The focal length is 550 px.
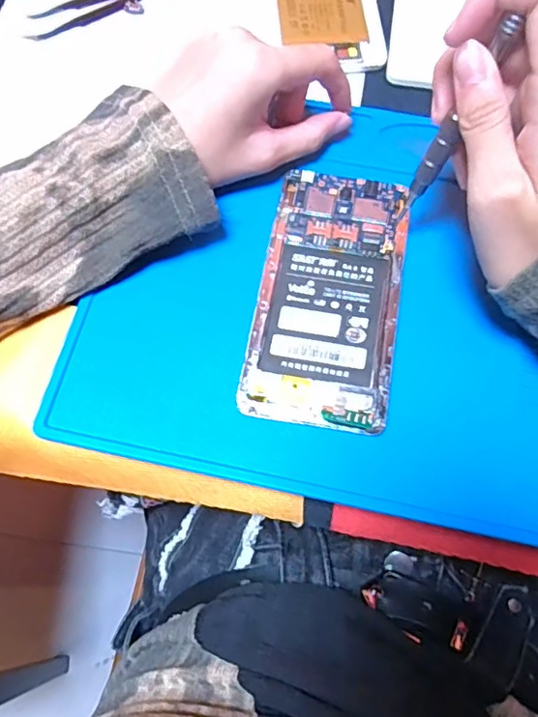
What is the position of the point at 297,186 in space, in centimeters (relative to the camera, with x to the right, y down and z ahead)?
(1.6, -9.4, 30.3)

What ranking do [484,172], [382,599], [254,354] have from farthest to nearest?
[382,599], [254,354], [484,172]

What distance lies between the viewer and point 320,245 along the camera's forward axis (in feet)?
0.949

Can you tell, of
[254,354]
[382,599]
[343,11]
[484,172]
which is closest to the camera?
[484,172]

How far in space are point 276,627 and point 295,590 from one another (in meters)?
0.021

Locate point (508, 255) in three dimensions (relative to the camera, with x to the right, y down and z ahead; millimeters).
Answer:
(96, -41, 220)

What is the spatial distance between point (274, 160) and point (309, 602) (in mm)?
235

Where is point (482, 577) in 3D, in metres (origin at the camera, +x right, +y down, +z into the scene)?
(0.126, 0.129, 0.321)

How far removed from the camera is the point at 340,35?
1.152 ft

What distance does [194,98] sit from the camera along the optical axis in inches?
10.57

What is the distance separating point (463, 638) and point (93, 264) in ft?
0.909

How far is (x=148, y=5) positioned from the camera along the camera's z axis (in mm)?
369

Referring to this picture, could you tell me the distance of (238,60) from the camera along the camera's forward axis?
0.257 metres

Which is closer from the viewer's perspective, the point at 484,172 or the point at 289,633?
the point at 484,172

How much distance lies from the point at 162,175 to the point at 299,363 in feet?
0.370

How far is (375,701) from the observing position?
0.263 m

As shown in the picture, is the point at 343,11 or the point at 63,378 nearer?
the point at 63,378

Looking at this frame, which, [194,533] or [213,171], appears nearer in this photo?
[213,171]

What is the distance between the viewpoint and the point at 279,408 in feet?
0.853

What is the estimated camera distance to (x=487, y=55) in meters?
0.208

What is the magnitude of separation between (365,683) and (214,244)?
237mm

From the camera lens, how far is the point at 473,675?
0.932 ft
